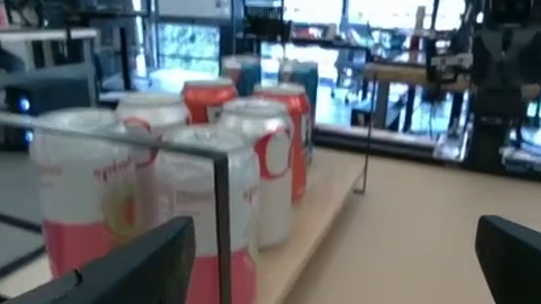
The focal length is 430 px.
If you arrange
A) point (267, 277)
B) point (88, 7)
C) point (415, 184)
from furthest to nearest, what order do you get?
point (88, 7) → point (415, 184) → point (267, 277)

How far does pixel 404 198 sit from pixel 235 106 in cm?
35.3

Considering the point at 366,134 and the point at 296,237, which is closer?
the point at 296,237

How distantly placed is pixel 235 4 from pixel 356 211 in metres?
3.13

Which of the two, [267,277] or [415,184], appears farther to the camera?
[415,184]

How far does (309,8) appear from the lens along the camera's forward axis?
10.986 feet

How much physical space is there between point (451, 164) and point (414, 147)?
69mm

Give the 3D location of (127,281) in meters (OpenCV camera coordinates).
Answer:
(-0.025, 0.022, 0.075)

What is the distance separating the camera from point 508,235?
0.295 feet

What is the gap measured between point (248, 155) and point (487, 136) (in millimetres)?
529

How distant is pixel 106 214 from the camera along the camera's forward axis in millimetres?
265

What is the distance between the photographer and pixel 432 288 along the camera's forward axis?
0.40m

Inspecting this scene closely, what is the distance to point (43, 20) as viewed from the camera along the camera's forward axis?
7.799ft

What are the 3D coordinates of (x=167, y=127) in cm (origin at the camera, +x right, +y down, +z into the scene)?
(-8.4, -2.0, 35.4)

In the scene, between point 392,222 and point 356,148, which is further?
point 356,148

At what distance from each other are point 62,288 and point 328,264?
394 millimetres

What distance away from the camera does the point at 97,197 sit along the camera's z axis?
0.26 meters

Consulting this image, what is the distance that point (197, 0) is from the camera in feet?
11.36

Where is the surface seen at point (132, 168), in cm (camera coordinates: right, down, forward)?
(-8.4, 1.0, 26.8)

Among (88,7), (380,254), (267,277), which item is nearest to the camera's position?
(267,277)

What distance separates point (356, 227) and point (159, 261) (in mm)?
454

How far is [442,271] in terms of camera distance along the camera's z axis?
1.404 feet

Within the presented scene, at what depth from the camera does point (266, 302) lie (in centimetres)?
31.9
